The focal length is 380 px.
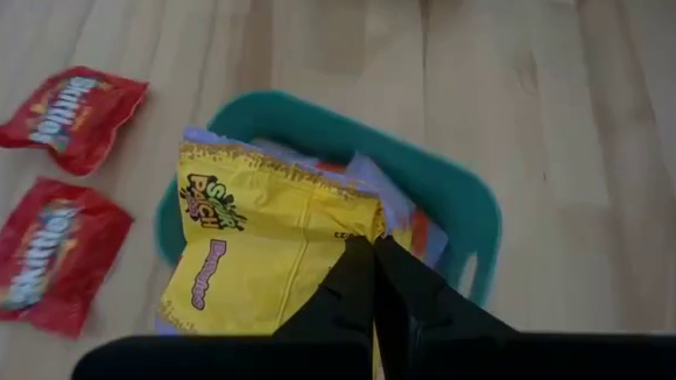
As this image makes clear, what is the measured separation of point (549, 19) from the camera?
0.317 m

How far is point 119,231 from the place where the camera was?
218 mm

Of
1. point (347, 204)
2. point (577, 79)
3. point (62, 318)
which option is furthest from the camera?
point (577, 79)

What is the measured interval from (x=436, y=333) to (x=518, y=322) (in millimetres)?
204

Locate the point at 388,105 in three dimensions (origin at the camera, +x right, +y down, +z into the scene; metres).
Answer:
(0.036, -0.061, 0.271)

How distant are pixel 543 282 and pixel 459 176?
0.103m

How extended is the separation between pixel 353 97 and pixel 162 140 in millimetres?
133

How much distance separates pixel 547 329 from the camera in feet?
0.752

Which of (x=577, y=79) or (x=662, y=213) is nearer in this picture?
(x=662, y=213)

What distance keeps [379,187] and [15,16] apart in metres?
0.289

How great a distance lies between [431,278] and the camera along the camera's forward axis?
78mm

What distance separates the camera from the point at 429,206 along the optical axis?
0.731 feet

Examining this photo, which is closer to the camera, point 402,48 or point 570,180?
point 570,180

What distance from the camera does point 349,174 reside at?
0.205 metres

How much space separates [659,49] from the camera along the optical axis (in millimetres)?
317

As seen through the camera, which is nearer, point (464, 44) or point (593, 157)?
point (593, 157)

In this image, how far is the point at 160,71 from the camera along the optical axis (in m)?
0.261

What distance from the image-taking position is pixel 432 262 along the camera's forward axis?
0.217m

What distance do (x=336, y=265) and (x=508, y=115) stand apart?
24.3 cm

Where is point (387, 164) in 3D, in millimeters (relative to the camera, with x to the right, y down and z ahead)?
(27, -14, 207)

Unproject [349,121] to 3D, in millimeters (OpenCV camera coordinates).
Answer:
(6, -36, 197)

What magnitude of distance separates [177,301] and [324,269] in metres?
0.048

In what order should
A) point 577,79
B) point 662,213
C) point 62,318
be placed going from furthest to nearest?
point 577,79 > point 662,213 > point 62,318
